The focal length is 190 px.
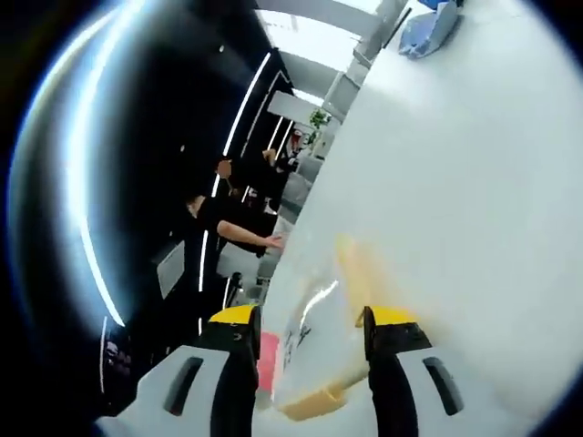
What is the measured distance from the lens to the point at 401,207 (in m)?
0.184

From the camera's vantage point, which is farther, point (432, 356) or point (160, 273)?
point (160, 273)

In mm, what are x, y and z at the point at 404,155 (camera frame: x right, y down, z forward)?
(119, -83, 210)

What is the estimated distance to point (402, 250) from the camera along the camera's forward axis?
6.14 inches

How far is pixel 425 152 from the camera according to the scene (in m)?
0.165

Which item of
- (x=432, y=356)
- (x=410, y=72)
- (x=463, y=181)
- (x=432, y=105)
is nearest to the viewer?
(x=432, y=356)

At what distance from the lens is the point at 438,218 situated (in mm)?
124

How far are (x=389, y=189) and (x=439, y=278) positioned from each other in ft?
0.471

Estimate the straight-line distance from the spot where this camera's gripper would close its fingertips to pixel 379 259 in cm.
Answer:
8.6

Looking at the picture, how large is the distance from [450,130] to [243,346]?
0.727 ft

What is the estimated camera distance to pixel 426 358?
2.04 inches

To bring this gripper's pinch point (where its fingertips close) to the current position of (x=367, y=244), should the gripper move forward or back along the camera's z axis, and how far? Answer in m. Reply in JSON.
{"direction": "forward", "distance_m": 0.098}

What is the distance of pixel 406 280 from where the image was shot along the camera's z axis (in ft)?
0.435

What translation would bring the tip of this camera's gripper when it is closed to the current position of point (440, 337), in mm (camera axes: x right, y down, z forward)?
(65, 12, -50)

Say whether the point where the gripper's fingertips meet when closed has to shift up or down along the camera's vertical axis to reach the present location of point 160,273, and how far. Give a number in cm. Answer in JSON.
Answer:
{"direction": "down", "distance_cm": 78.5}

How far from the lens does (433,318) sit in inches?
3.59

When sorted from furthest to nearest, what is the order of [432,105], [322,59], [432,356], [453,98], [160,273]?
[322,59] > [160,273] > [432,105] > [453,98] > [432,356]

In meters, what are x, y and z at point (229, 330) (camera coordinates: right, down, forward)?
(-0.040, 0.055, 0.079)

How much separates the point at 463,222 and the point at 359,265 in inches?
5.61

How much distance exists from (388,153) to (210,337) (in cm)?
29.7

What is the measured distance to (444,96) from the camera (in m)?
0.144

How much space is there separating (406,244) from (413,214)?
0.029m

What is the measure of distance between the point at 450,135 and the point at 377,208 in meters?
0.132

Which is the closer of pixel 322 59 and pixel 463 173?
pixel 463 173

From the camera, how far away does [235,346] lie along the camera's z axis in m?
0.067

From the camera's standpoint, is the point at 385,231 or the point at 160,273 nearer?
the point at 385,231

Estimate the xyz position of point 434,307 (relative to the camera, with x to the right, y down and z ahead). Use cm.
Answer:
(7.9, 5.4, 9.4)
